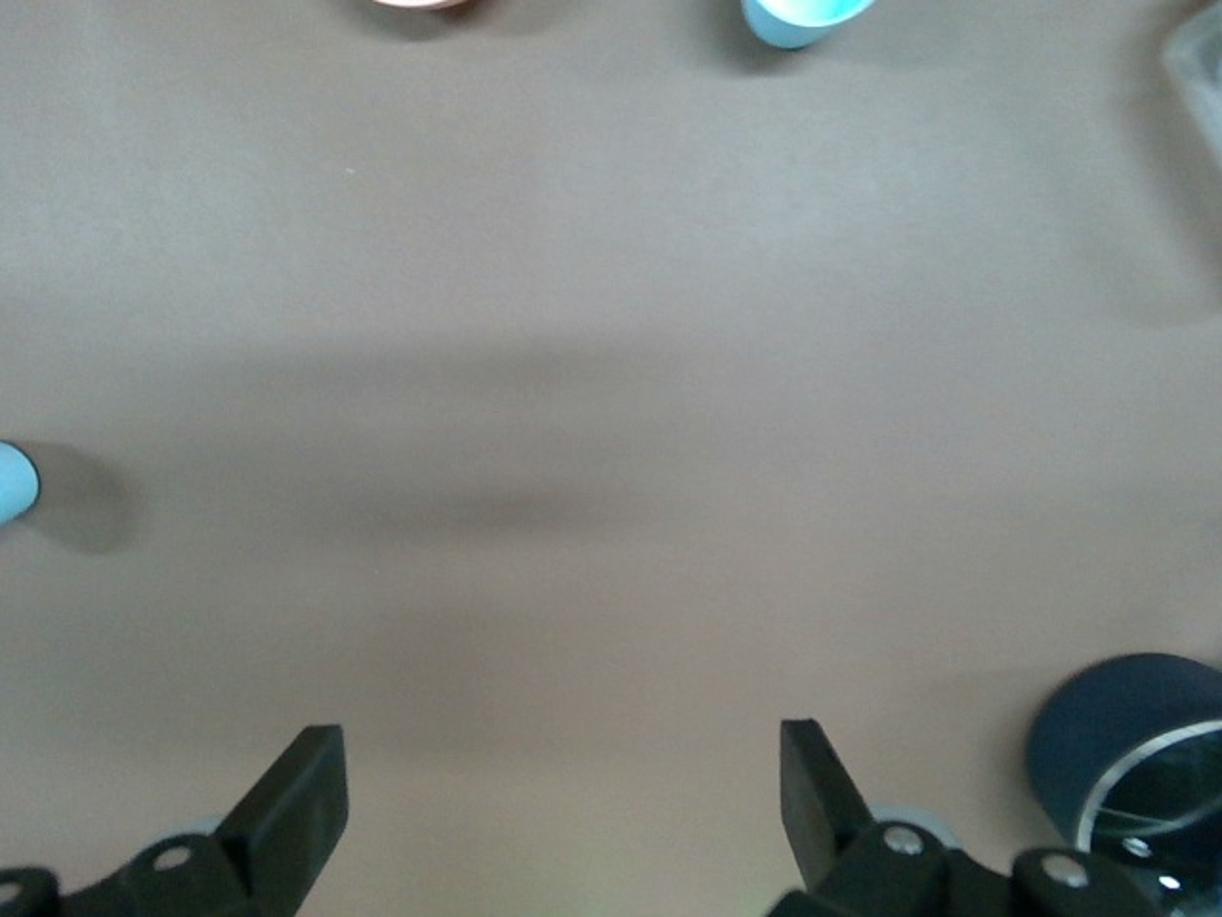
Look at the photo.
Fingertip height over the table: 351 millimeters
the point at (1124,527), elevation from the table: 0 millimeters
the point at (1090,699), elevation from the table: 28 millimeters
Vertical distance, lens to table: 492 millimeters
